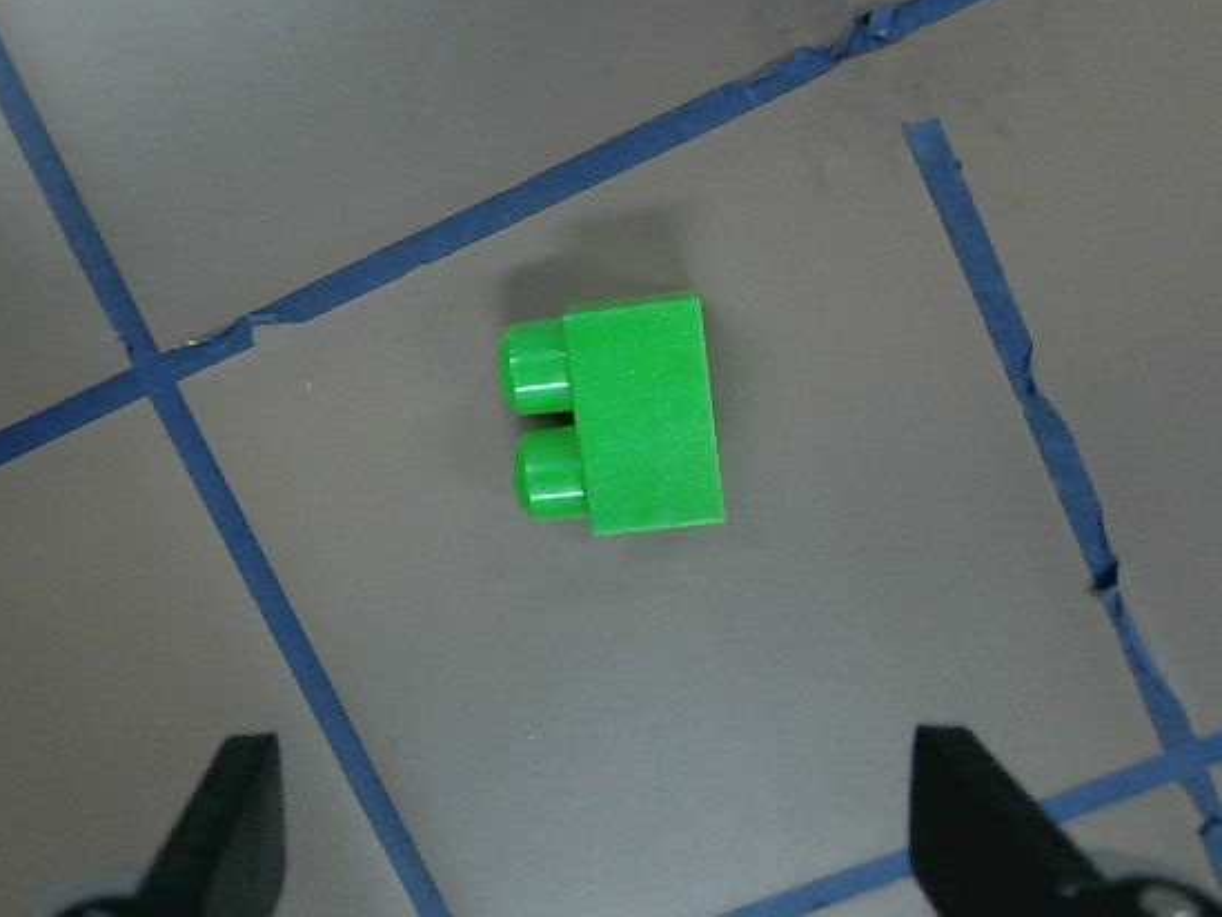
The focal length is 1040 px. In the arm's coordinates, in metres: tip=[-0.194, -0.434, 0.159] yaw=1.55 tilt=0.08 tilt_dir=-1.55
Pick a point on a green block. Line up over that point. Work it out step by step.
Green block: pixel (622, 366)
Going straight down, the gripper lands at: (596, 536)
Error right in the image ≈ 0.008 m
Error up in the image ≈ 0.048 m
Image right, in the arm's axes = (cos(yaw), sin(yaw)) = (cos(1.55), sin(1.55)) = (0.021, 1.000)
Image up, in the arm's axes = (-sin(yaw), cos(yaw)) = (-1.000, 0.021)
Move = error right × image right + error up × image up = 0.008 × (0.021, 1.000) + 0.048 × (-1.000, 0.021) = (-0.048, 0.009) m
Goal = tip + move = (-0.194, -0.434) + (-0.048, 0.009) = (-0.242, -0.425) m
Distance to move = √((-0.048)² + 0.009²) = 0.049 m
Lined up to begin with (within 0.02 m)? 0.049 ≥ 0.02, so no
